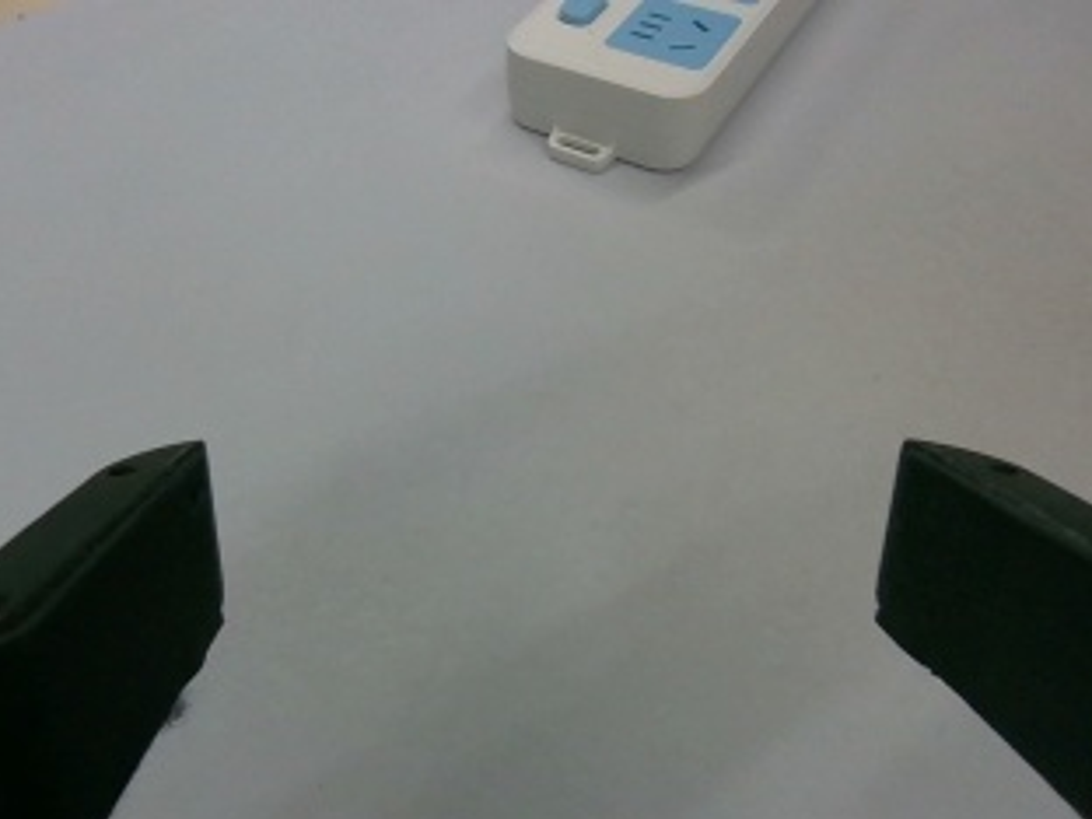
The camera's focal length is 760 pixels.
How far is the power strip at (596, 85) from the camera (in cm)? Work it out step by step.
Real size ≈ 8.0 cm
Edge pixels: (509, 85), (750, 85)
Size in the image = 750 − 509 = 241 px
Depth = focal length × real size / size in the image = 760 × 8.0 / 241 = 25.2 cm
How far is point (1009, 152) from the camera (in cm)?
24.7
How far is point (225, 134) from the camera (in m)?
0.278
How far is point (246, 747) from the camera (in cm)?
15.6
